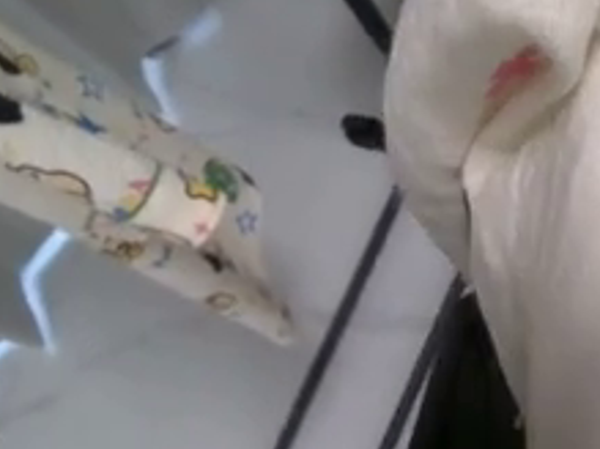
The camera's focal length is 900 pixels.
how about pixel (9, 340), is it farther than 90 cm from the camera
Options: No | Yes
Yes
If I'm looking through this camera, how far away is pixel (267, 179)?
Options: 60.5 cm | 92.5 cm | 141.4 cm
141.4 cm
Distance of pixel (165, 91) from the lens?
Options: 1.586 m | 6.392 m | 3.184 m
1.586 m
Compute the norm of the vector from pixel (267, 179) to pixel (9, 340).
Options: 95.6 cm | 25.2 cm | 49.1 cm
49.1 cm
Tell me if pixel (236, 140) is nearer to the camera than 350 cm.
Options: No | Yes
Yes
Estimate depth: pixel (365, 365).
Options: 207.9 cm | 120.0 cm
120.0 cm
